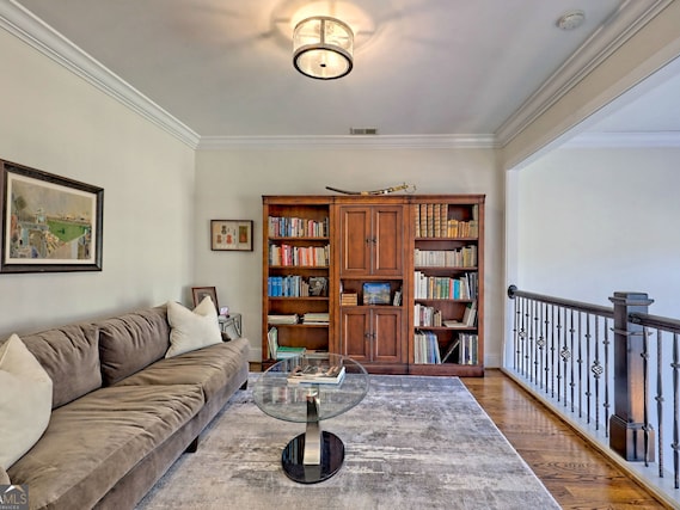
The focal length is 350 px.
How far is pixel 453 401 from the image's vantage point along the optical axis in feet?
9.64

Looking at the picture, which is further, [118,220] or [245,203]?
[245,203]

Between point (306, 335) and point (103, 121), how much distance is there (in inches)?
110

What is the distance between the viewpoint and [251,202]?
411 cm

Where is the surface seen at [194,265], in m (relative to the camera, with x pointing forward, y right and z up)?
(4.12, -1.75, -0.13)

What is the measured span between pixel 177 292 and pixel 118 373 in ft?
5.48

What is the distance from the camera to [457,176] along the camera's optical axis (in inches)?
158

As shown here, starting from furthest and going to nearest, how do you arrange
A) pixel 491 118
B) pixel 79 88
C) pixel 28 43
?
pixel 491 118 > pixel 79 88 > pixel 28 43

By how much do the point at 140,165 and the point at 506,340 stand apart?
4.13 m

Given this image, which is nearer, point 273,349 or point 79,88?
point 79,88

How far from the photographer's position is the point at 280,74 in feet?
8.58

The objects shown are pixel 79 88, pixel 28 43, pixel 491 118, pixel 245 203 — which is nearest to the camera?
pixel 28 43

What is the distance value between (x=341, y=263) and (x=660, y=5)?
9.33ft

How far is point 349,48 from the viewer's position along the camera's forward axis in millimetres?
2103

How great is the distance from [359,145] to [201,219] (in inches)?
81.7

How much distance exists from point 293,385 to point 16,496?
130 centimetres

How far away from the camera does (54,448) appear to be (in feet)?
4.52

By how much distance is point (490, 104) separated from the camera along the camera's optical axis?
314cm

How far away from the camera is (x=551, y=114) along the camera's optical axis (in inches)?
116

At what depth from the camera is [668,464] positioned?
3179 mm

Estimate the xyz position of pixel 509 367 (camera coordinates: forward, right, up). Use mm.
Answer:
(3784, 1843, -1223)

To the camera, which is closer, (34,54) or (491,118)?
(34,54)

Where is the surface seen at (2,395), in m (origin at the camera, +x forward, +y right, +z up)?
(1.34, -1.33, -0.56)
